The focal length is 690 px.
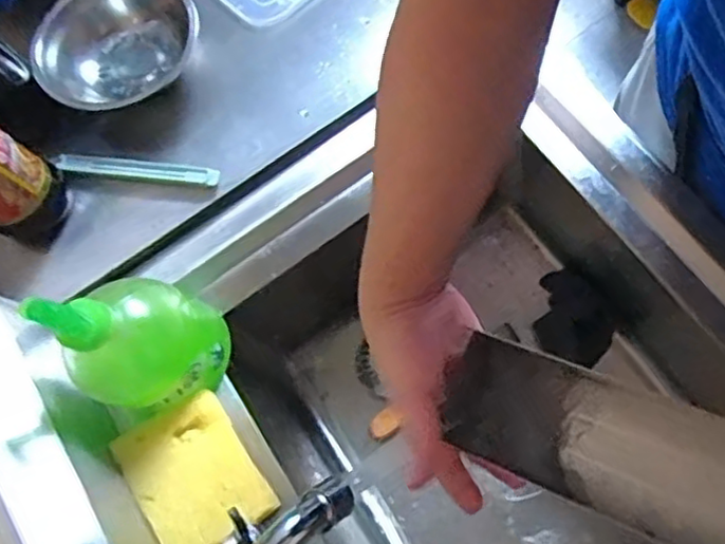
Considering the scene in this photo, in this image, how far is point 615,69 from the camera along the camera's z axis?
1.342m

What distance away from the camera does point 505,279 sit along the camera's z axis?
70.8 cm

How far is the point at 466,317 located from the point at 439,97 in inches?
6.43

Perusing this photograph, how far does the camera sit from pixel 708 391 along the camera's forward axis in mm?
638

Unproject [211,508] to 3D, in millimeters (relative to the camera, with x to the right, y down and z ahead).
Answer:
(-94, 153, 498)

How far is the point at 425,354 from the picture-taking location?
44.1cm

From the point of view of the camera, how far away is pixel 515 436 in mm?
461

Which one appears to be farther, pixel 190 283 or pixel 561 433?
pixel 190 283

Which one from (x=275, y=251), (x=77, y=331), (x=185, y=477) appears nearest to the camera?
(x=77, y=331)

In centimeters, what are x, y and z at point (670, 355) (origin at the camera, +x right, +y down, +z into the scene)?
(30.7, 8.4, 65.8)

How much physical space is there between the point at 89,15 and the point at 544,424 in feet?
1.653

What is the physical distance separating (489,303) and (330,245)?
0.681ft

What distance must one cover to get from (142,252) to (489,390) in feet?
0.977

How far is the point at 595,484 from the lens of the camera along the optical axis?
433 mm

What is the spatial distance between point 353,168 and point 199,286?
0.508 feet

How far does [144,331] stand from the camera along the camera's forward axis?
1.604 ft

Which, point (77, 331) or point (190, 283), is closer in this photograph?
point (77, 331)

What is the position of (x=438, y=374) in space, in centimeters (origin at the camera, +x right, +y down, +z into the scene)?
(5.0, 6.4, 44.2)

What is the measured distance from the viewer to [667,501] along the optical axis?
1.339 ft

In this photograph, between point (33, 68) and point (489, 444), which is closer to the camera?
point (489, 444)

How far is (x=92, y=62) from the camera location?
23.97 inches

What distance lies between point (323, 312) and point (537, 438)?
0.875 ft

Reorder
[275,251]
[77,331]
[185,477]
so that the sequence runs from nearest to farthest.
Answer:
1. [77,331]
2. [185,477]
3. [275,251]
